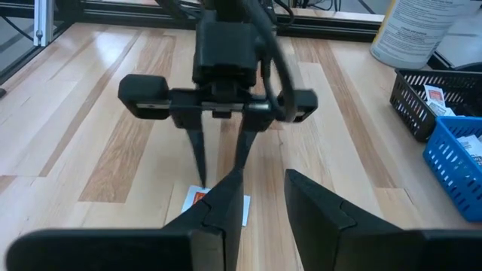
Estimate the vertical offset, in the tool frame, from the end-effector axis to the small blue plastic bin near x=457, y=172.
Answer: The gripper should go 0.068m down.
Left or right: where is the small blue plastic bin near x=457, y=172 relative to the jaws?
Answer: Hmm, right.
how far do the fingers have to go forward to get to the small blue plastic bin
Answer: I'd say 0.129m.
